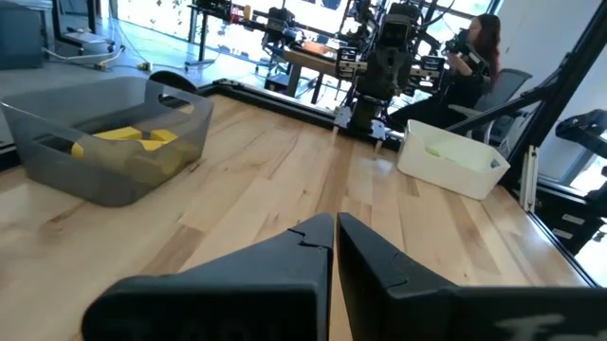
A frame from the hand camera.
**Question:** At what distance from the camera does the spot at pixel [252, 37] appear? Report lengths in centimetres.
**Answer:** Looks like 464 centimetres.

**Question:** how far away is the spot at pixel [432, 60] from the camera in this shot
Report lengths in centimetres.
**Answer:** 53 centimetres from the camera.

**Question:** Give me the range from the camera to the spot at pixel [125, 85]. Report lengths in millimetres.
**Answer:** Approximately 441 millimetres.

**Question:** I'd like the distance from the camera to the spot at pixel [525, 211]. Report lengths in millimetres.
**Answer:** About 620 millimetres from the camera.

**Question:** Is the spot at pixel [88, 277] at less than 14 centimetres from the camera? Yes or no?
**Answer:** no

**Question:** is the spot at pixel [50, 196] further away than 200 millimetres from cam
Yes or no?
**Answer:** yes

